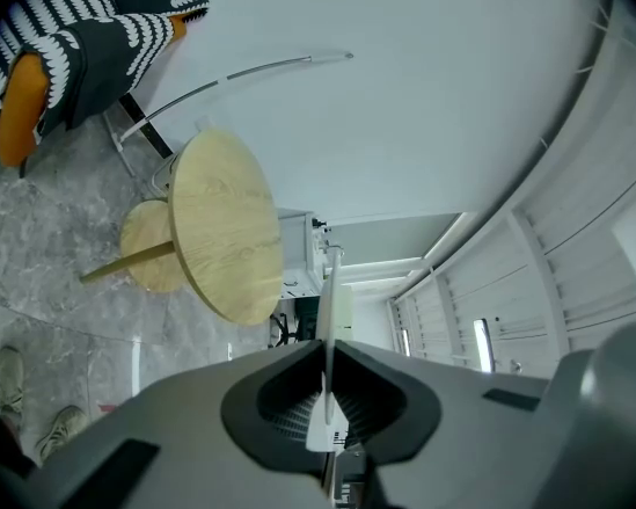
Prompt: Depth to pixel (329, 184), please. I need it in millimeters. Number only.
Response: 1136

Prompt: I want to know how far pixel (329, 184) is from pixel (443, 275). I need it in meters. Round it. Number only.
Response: 2.72

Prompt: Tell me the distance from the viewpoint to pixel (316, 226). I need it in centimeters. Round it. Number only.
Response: 139

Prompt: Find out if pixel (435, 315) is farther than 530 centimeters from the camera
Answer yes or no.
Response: No.

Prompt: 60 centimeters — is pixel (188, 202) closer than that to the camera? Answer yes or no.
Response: Yes.

